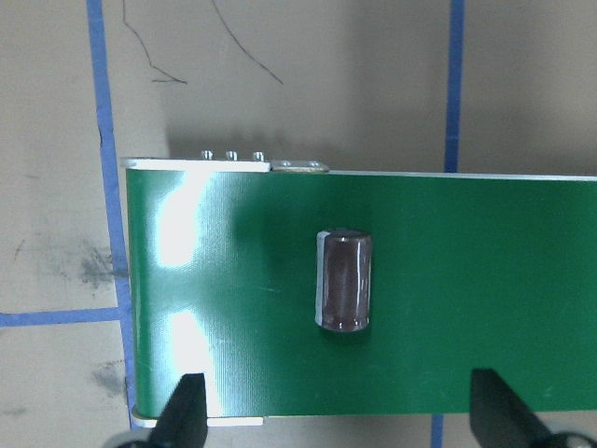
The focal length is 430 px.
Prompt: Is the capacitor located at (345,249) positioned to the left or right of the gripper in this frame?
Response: right

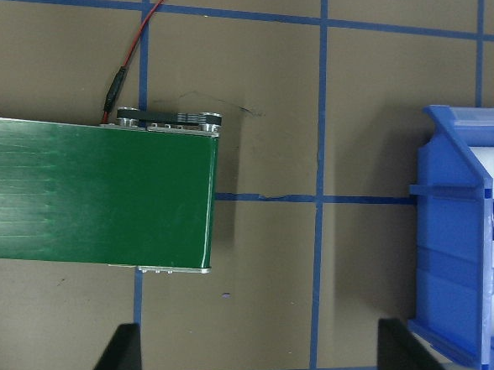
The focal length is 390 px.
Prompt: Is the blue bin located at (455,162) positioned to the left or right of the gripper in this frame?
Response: right

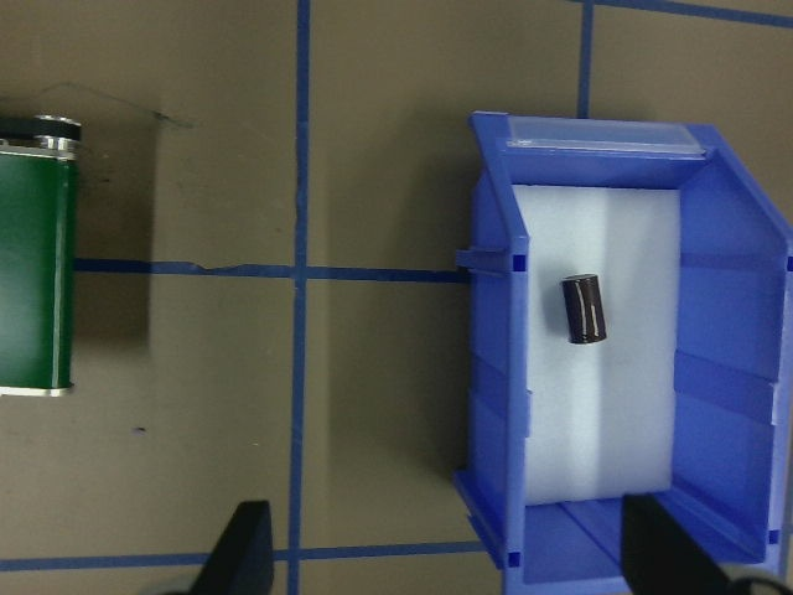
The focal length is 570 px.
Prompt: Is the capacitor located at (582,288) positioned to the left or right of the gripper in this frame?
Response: right

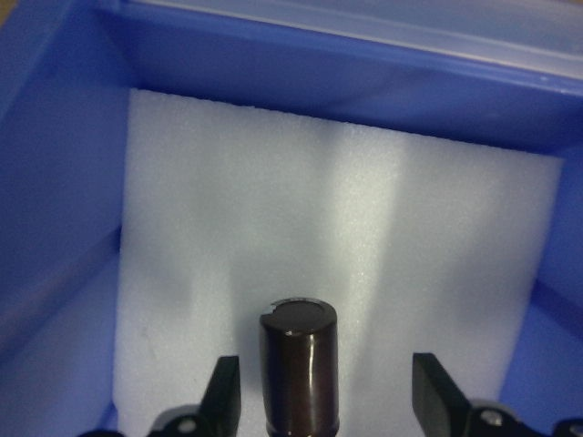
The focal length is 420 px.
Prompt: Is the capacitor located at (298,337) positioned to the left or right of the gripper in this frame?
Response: left

